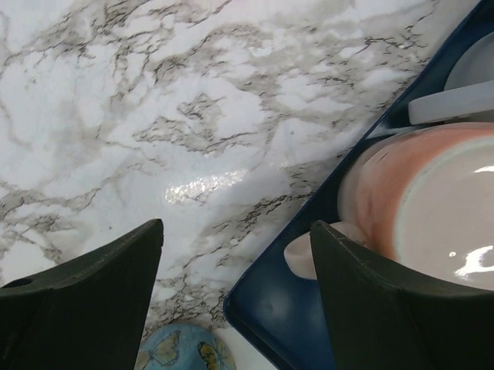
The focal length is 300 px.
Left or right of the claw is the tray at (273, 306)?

From what I can see, right.

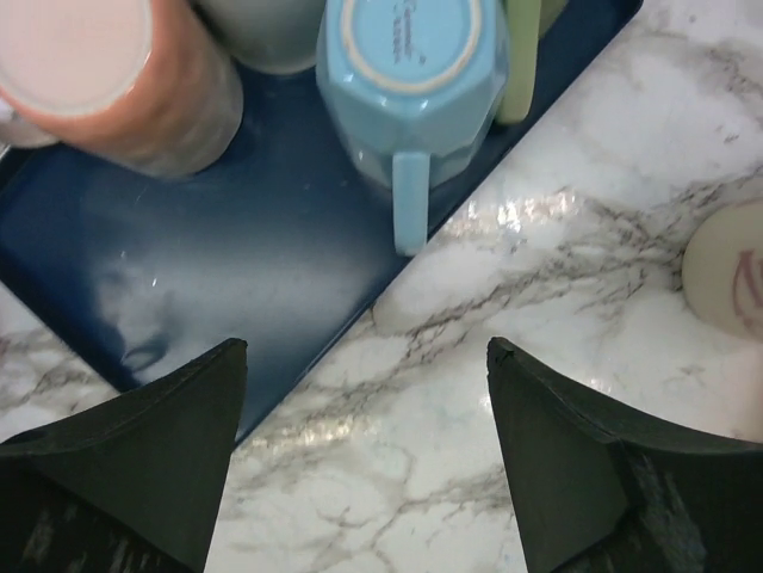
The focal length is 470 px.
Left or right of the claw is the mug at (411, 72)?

From what I can see, right.

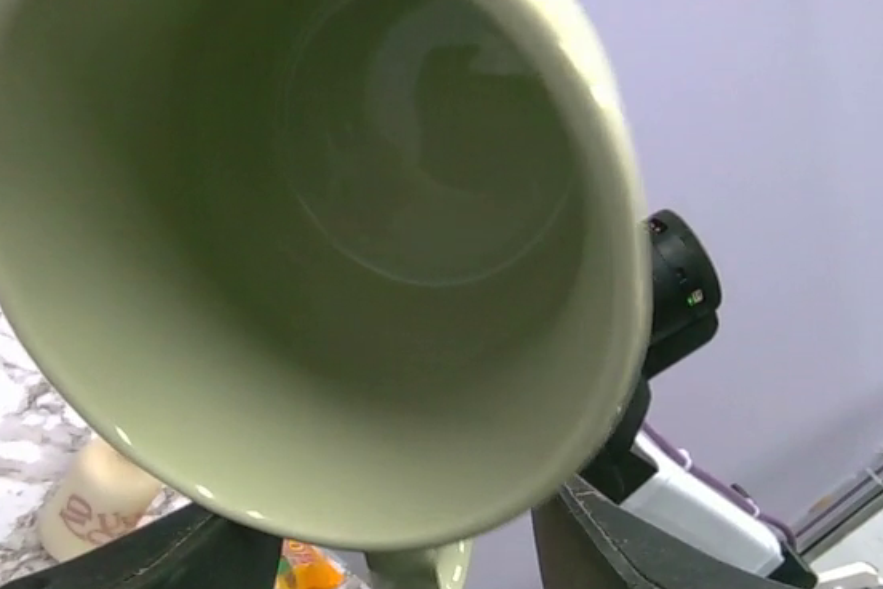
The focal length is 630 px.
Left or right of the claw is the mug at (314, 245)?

From what I can see, left.

